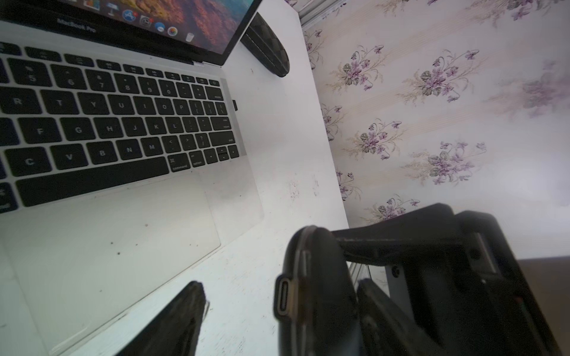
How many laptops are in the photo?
There is one laptop.
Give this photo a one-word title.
Workspace
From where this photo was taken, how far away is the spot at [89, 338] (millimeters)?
Approximately 142 millimeters
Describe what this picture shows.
An open laptop sits on a white surface beside a wall with purple floral wallpaper, with dark gripper fingers around a black rounded object at the bottom.
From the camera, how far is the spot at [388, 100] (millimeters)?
Approximately 607 millimeters
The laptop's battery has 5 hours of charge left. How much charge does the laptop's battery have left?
5 hours
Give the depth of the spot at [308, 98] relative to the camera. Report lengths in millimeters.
Approximately 533 millimeters
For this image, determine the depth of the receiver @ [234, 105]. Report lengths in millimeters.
Approximately 296 millimeters
